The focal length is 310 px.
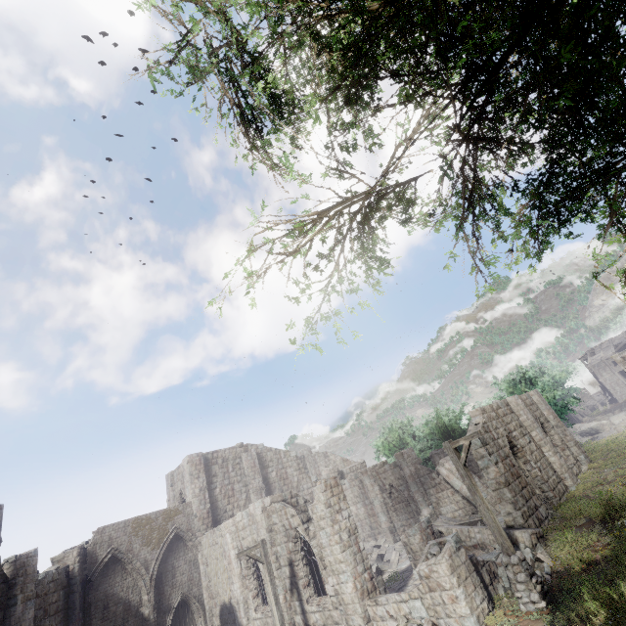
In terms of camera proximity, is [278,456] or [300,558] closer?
[300,558]

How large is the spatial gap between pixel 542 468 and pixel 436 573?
12550 mm

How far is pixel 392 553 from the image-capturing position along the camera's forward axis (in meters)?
21.4

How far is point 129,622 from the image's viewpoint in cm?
1862

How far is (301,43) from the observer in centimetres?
221

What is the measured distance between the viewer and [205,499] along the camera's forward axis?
2506cm

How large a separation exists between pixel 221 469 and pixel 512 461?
22.3 meters

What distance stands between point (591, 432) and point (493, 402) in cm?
4598

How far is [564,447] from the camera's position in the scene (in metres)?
22.1

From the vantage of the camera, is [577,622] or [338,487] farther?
[338,487]

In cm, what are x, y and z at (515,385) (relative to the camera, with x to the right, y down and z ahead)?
(2052, 737, 3164)

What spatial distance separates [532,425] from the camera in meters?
20.4

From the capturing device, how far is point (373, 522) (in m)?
29.0

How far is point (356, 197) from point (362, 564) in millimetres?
15774

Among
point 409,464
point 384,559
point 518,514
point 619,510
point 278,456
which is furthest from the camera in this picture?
point 278,456

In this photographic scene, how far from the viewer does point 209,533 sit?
22.4 metres

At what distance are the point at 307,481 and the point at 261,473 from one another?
17.0 feet

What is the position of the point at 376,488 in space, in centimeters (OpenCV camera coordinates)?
(580, 1615, 2880)

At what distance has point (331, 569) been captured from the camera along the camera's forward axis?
1338cm

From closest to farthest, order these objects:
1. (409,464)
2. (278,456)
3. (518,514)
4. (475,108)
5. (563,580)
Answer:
(475,108) → (563,580) → (518,514) → (409,464) → (278,456)

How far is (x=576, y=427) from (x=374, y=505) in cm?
4677

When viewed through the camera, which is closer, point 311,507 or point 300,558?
point 311,507

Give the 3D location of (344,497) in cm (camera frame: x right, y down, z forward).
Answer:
(150, 867, 1473)
